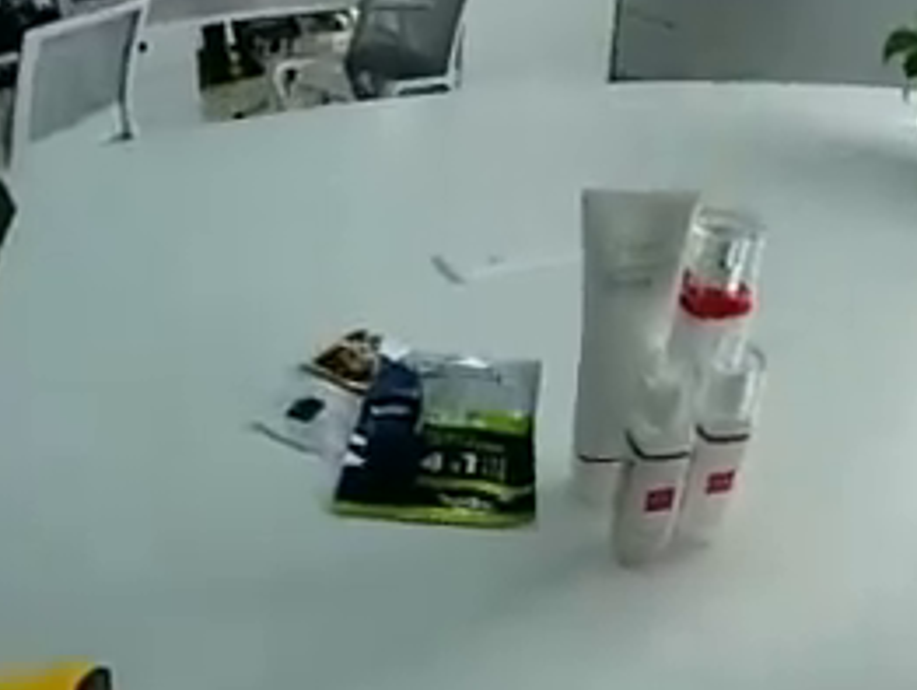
> Would pushing the green sachet at (446, 443) to the left, as seen from the camera, move it toward the tall white tube?
No.
> Along the image's horizontal, which way should someone push the green sachet at (446, 443) to move it toward the tall white tube, left or right?
Right.
> Reading the photo row by row from the bottom, which of the tall white tube or the green sachet at (446, 443) would you reach first?
The green sachet.
